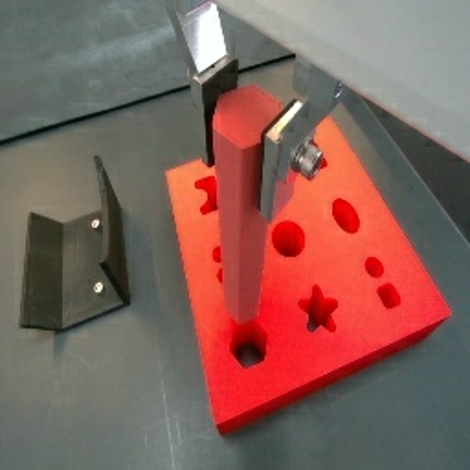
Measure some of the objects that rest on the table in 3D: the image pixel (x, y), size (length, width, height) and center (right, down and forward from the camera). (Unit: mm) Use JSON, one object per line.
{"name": "black angled bracket", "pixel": [76, 270], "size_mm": [115, 109, 67], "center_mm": [-187, 12, 329]}

